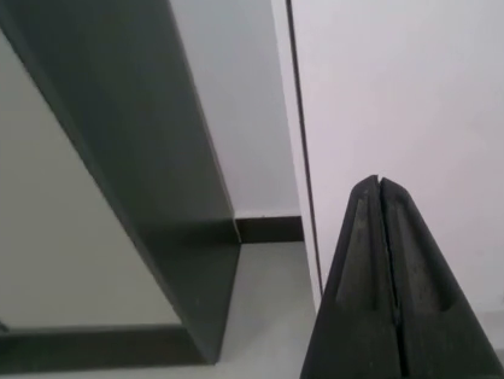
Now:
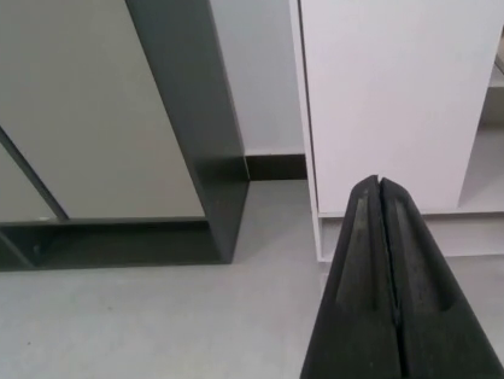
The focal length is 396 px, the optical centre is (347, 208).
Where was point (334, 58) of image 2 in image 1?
[350, 155]
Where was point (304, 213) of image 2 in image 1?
[306, 289]
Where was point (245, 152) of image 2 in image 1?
[234, 214]
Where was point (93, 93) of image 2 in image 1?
[15, 200]
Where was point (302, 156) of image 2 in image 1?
[299, 216]
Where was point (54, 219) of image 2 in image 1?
out of view
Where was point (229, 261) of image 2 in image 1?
[215, 359]
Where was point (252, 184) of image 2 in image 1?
[244, 247]
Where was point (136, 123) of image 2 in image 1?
[81, 232]
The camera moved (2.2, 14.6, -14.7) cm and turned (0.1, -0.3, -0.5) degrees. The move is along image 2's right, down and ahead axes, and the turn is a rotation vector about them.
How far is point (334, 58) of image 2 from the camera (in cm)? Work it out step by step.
In image 1: (350, 155)
Lens distortion: small
Corrected for the turn = (350, 155) rotated by (-0.1, 0.3, 0.5) degrees = (353, 156)
Parallax in y = 156 - 58 = 98 px
Pixels from centre = 156 - 208 = -52 px
Depth = (focal length * move down - pixels from centre * move ahead) / parallax = (396 * 14.6 - (-52) * (-14.7)) / 98 = (5781.6 - 764.4) / 98 = 5017.2 / 98 = 51.2 cm
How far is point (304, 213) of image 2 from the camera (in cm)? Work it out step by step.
In image 1: (306, 289)
Lens distortion: small
Corrected for the turn = (306, 289) rotated by (-0.1, 0.3, 0.5) degrees = (307, 289)
Parallax in y = 289 - 213 = 76 px
Pixels from centre = 289 - 208 = 81 px
Depth = (focal length * move down - pixels from centre * move ahead) / parallax = (396 * 14.6 - 81 * (-14.7)) / 76 = (5781.6 - (-1190.7)) / 76 = 6972.3 / 76 = 91.7 cm
